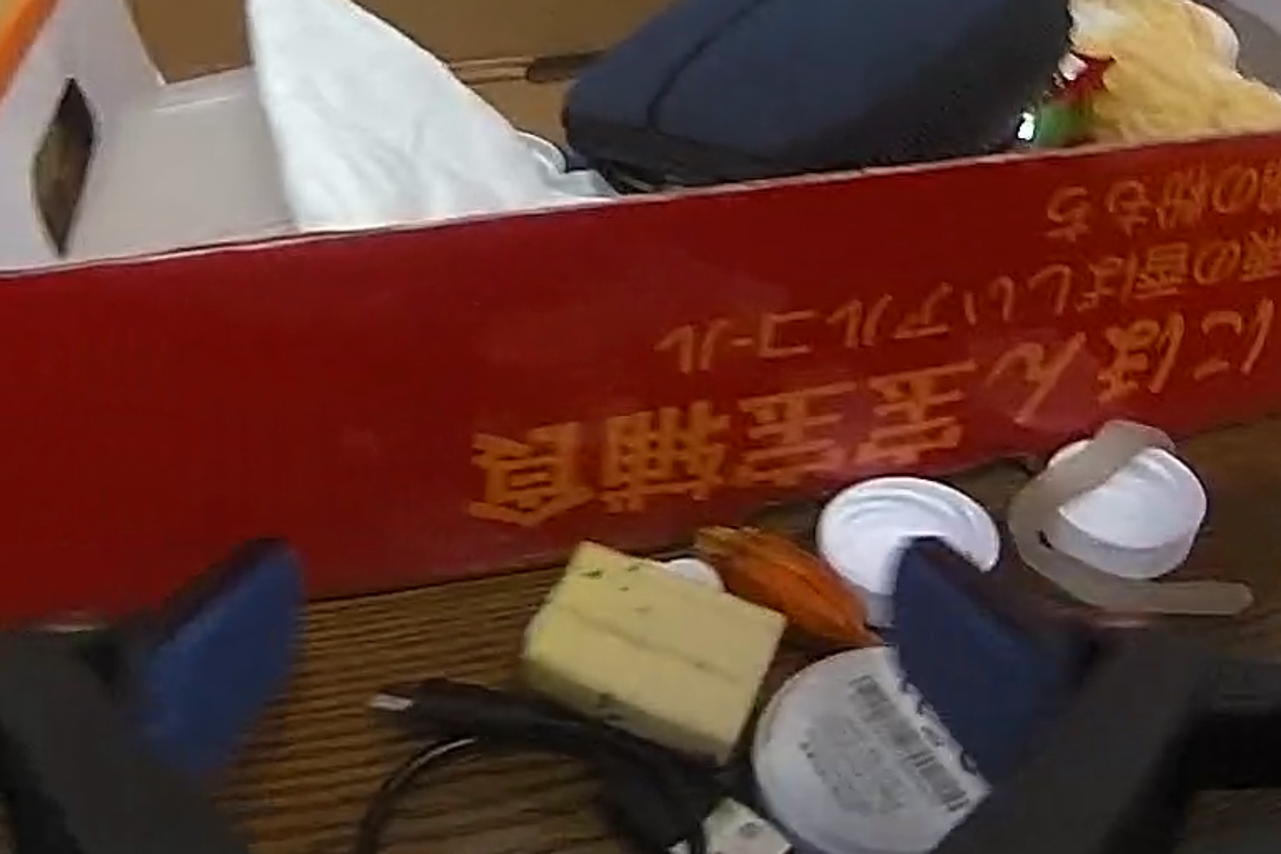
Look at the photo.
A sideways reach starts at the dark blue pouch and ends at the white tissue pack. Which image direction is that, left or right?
left
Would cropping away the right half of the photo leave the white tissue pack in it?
yes
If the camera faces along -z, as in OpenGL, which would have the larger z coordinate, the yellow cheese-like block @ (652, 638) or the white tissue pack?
the yellow cheese-like block
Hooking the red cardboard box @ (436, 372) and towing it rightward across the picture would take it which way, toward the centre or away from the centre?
toward the centre
